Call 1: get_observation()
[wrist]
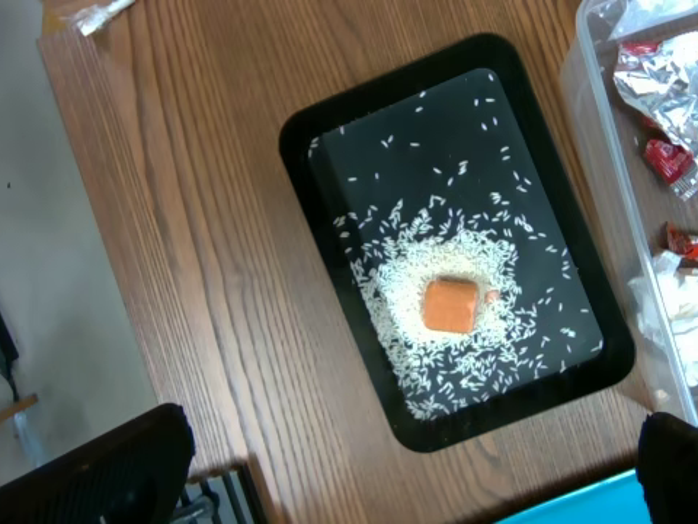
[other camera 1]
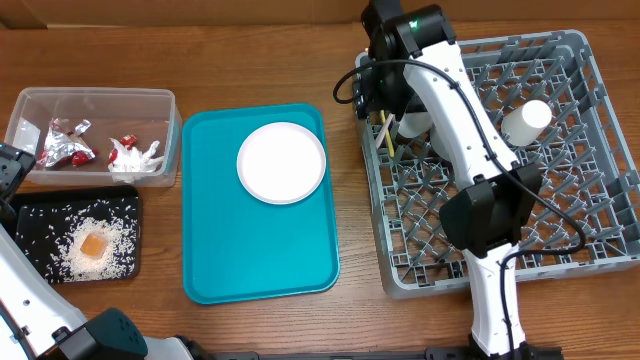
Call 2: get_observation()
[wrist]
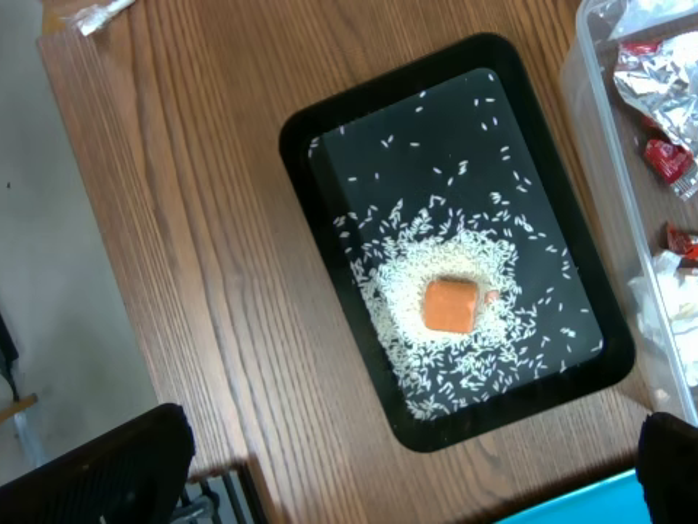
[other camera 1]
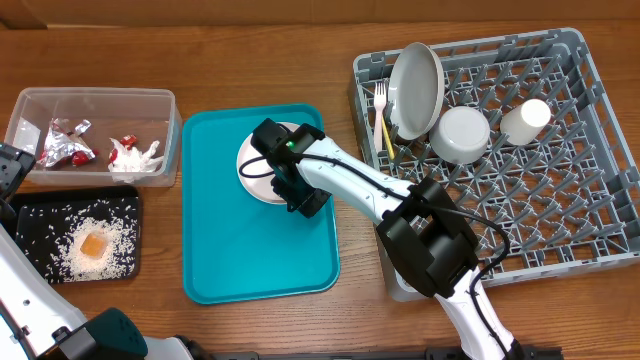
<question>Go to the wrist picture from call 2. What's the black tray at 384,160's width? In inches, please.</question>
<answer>7.9</answer>
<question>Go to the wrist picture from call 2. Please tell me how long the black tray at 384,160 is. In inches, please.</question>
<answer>11.5</answer>
